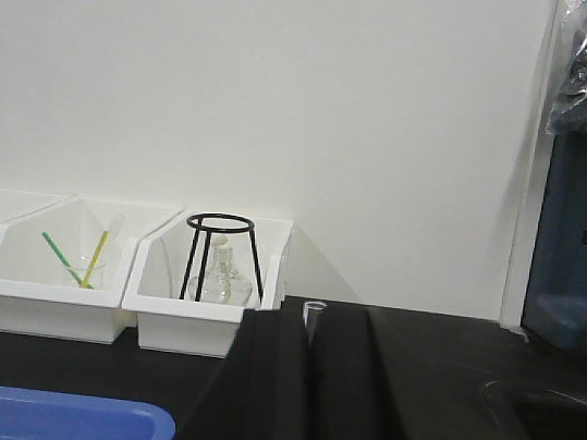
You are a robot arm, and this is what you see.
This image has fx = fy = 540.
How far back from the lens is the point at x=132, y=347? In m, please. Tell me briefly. Around 0.593 m.
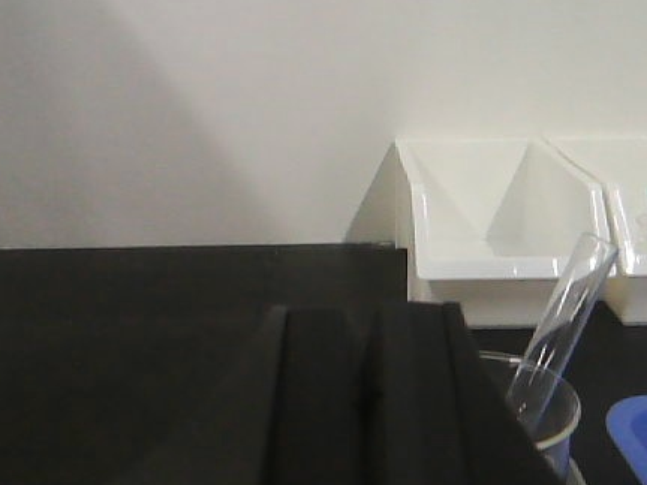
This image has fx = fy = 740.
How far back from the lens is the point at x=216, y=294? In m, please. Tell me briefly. Around 0.667 m.
